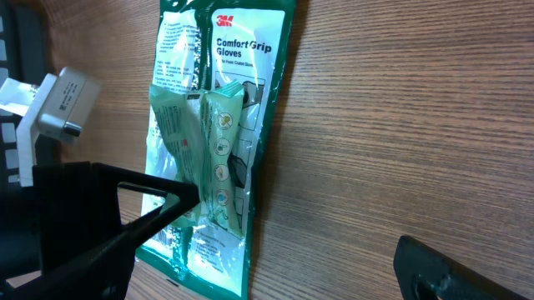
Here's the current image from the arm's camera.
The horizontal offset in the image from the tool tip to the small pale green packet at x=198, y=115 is 1.9 inches to the left.
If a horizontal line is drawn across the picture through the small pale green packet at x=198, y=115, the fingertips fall below it.
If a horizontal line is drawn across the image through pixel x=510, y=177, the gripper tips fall below it.
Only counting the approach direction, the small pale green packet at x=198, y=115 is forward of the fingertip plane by 4.8 inches.
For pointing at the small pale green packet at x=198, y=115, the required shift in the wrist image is up.
